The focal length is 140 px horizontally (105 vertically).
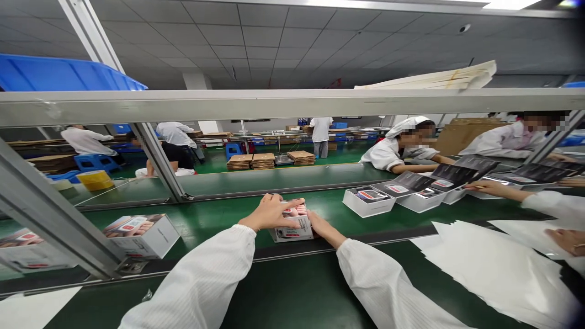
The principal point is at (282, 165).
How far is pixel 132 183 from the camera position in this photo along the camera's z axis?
0.985 m

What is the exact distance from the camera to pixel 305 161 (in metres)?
3.116

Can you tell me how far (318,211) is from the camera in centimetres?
61.5

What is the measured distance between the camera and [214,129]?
17.418 ft

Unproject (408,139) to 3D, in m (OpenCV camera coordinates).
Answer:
(0.870, -0.240, 0.995)

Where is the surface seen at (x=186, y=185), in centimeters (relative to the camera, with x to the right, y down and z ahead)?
(-97.4, 27.3, 145.2)

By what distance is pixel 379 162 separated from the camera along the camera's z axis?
0.998m

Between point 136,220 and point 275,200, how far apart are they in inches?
15.64

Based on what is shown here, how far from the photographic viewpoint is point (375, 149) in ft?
3.700

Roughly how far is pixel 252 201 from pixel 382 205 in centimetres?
50.1

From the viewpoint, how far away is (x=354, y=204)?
0.558 m

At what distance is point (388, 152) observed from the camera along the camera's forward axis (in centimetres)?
100.7

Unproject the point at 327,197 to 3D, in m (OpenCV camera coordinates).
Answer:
(0.219, 0.212, 0.705)

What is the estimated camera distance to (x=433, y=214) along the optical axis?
0.596 meters

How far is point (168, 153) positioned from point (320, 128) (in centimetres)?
289.0
